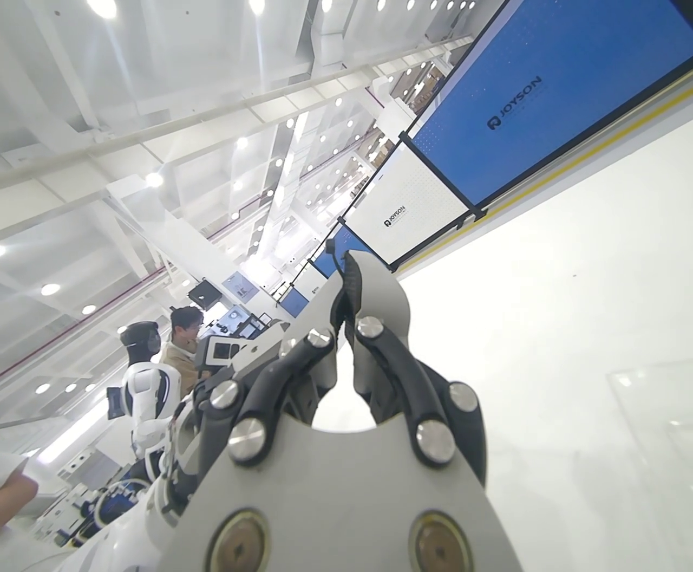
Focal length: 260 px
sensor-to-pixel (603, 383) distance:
0.6 feet
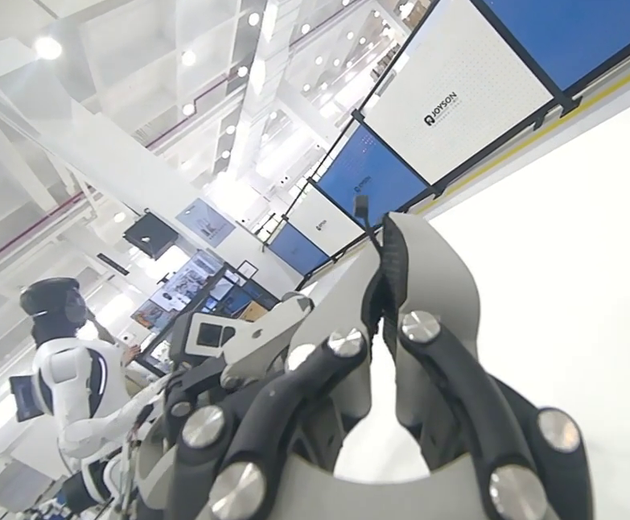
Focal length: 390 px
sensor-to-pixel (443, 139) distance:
8.6 feet
